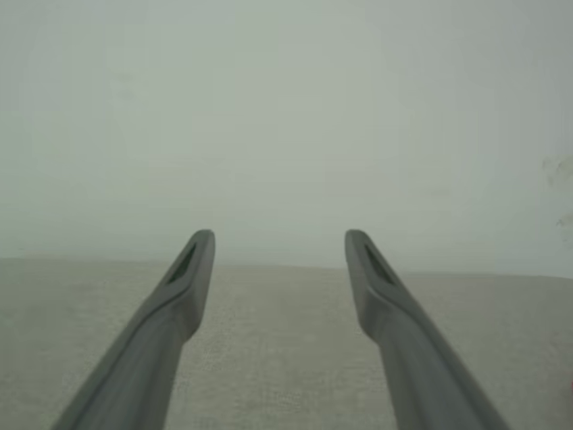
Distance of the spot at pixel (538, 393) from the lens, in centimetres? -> Approx. 25.3 centimetres
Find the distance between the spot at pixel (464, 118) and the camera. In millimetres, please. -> Approx. 515 millimetres
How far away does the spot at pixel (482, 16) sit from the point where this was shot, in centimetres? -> Approx. 46.7 centimetres
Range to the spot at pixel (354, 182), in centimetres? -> Approx. 57.5 centimetres
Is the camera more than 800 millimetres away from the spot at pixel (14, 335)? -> No
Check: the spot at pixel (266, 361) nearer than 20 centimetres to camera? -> No
